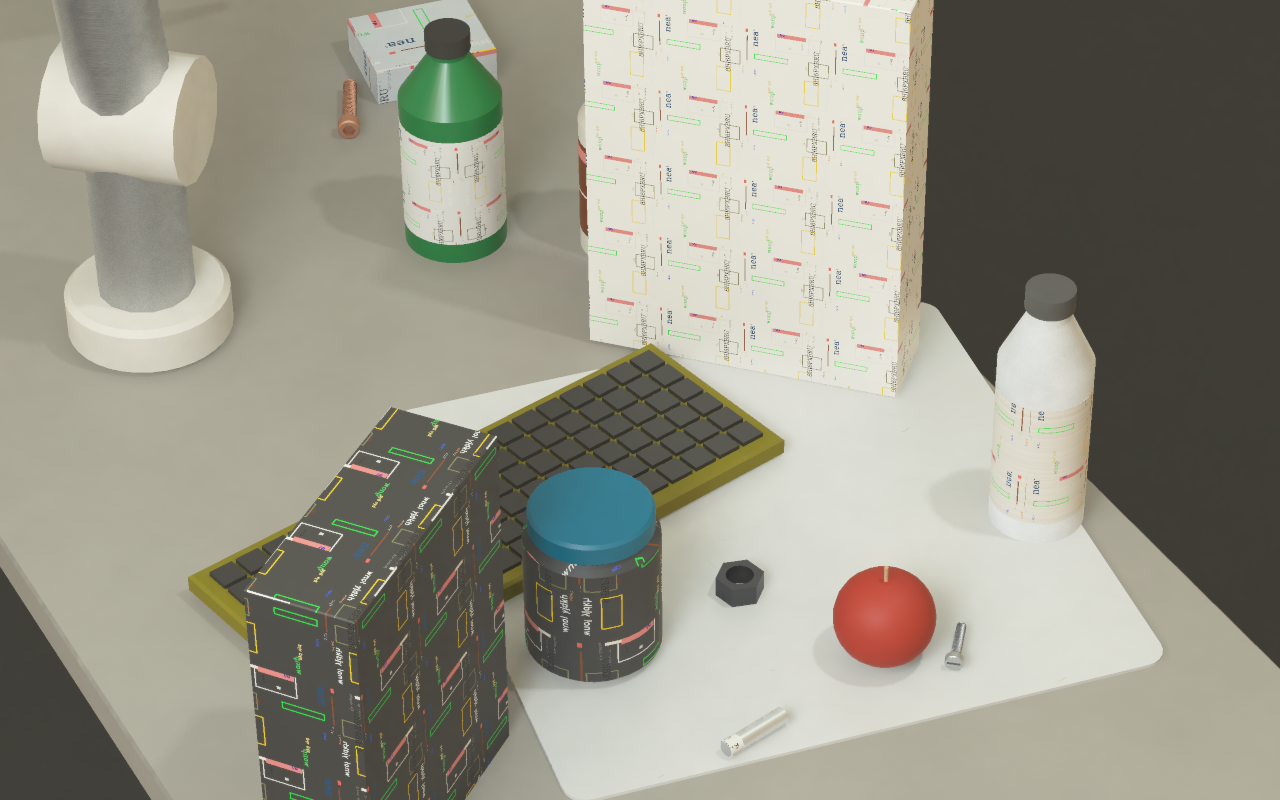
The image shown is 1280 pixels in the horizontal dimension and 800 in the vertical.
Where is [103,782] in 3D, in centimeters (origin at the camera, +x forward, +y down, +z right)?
(348.6, 33.8, -47.4)

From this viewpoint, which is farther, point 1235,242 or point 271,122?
point 1235,242

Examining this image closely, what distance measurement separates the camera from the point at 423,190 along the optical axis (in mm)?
2596

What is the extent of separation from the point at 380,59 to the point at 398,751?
789mm

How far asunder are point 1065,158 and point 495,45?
4.943ft

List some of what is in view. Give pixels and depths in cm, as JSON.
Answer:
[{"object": "nut", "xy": [739, 575], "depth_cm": 236.1}, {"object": "bolt", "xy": [955, 654], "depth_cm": 229.5}]

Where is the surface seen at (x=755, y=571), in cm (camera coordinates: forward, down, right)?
(235.2, 10.2, 6.9)

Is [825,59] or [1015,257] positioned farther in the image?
[1015,257]

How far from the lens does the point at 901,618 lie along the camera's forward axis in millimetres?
2268

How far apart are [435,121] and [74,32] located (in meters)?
0.275

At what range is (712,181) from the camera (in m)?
2.446

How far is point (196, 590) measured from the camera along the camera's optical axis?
235.3 centimetres

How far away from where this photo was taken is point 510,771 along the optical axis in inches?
88.22

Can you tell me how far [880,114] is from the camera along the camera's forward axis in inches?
93.55

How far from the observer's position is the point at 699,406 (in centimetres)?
247.2

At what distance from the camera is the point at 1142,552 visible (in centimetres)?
238.7

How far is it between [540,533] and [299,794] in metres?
0.229

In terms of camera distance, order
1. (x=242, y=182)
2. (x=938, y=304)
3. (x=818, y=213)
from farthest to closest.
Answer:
(x=938, y=304), (x=242, y=182), (x=818, y=213)
